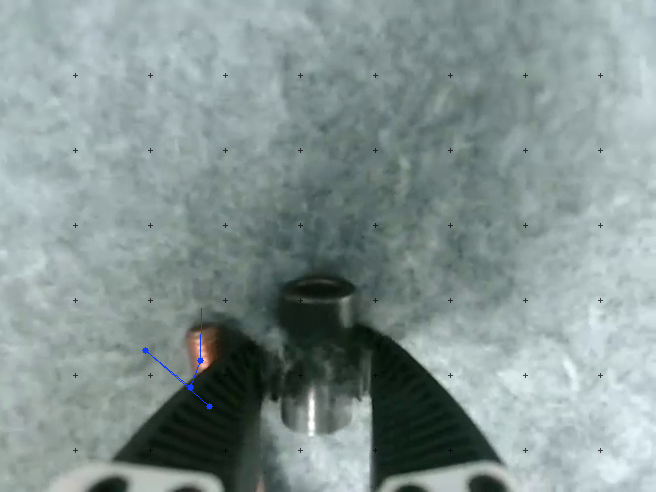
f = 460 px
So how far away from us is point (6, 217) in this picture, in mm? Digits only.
104
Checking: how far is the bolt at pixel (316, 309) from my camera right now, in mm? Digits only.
110
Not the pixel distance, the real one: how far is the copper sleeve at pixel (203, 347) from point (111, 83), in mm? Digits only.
64
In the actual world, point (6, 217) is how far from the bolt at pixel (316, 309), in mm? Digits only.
73
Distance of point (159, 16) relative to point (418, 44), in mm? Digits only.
56
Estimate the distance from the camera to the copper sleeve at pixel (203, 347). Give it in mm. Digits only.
115
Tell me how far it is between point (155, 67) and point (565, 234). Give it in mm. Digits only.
105
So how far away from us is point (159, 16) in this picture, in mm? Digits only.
97
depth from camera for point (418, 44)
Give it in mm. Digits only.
103
